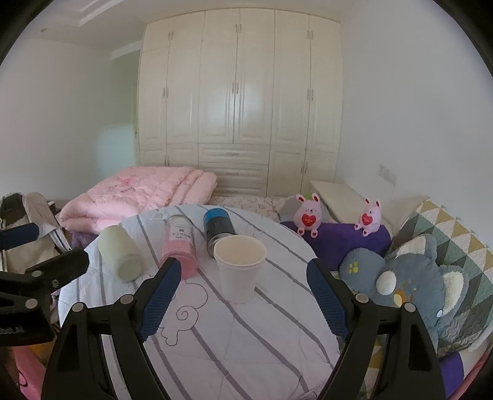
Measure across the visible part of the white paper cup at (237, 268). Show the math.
Physical size ≈ 6.5 cm
Opposite edges: (218, 273), (263, 263)
Apparent size = √((263 − 218)² + (273 − 263)²) = 46 px
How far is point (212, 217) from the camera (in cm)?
42.1
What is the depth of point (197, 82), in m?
1.73
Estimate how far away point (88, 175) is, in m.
2.09
